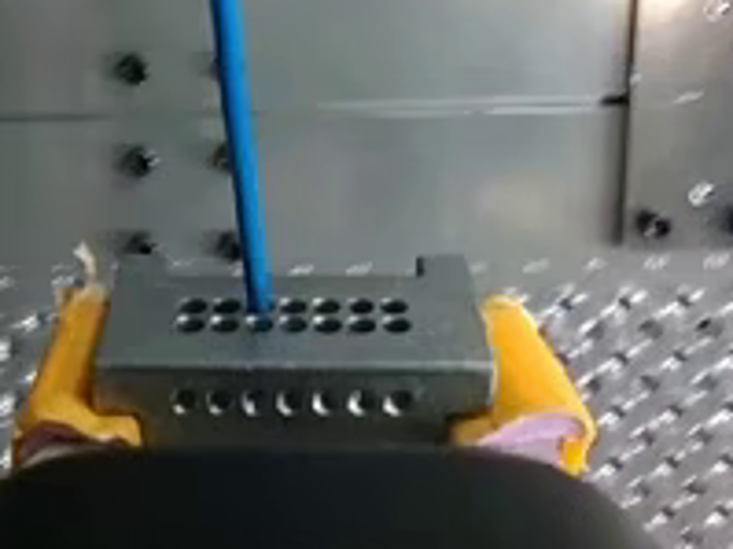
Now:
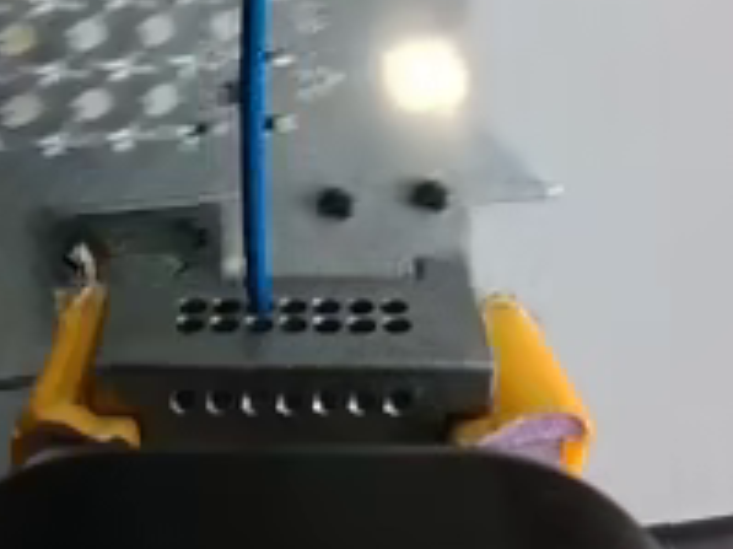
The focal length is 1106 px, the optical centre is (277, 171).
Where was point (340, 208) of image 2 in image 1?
out of view
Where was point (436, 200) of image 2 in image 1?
out of view
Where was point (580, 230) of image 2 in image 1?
out of view
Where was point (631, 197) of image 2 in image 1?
out of view
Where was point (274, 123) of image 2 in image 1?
out of view
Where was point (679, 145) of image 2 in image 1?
out of view
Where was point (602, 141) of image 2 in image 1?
out of view
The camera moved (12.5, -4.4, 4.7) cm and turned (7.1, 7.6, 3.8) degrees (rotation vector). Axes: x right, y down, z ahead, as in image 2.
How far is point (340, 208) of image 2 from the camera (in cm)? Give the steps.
In image 1: out of view, so can't triangulate
Depth by eye ≈ 33.1 cm
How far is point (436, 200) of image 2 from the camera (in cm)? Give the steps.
In image 1: out of view, so can't triangulate
Depth by eye ≈ 33.5 cm
